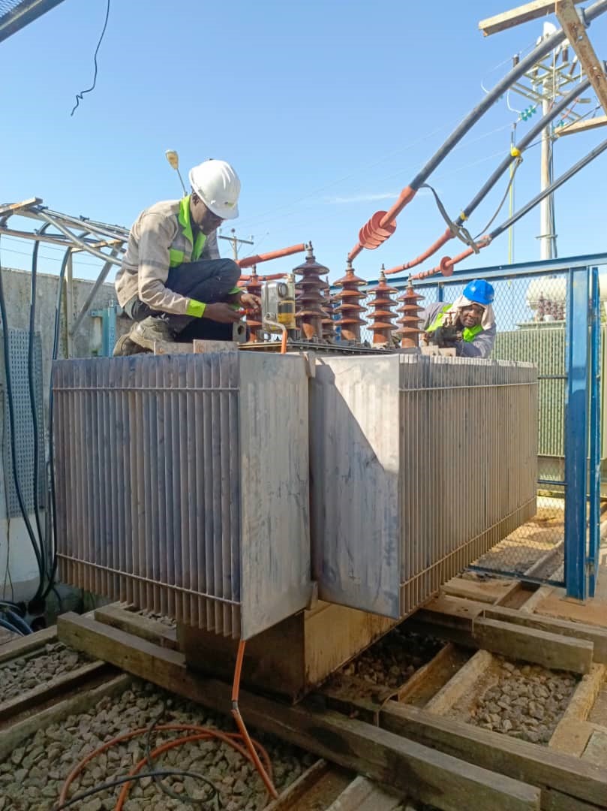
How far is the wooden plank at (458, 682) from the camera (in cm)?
257.4
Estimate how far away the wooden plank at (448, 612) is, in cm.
306.2
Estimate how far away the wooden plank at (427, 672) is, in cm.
274.6
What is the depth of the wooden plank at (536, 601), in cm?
358.0
